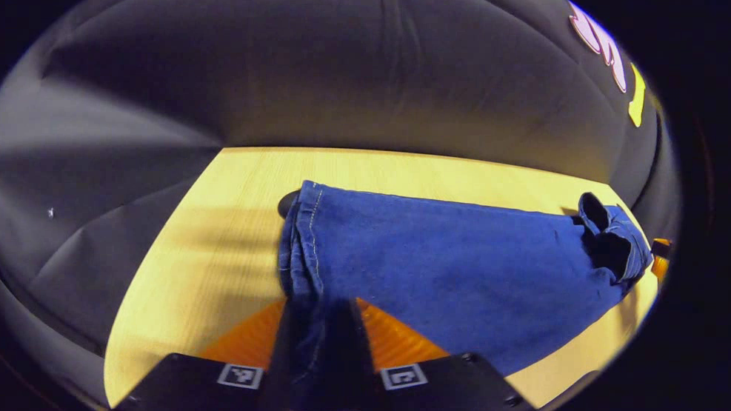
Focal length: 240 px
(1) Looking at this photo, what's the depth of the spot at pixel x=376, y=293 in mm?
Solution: About 171 millimetres.
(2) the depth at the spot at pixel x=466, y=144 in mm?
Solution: It's roughly 340 millimetres from the lens.
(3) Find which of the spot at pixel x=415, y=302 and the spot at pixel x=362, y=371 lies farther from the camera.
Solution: The spot at pixel x=415, y=302 is farther.
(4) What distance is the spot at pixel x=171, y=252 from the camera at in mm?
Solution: 166 millimetres, roughly.
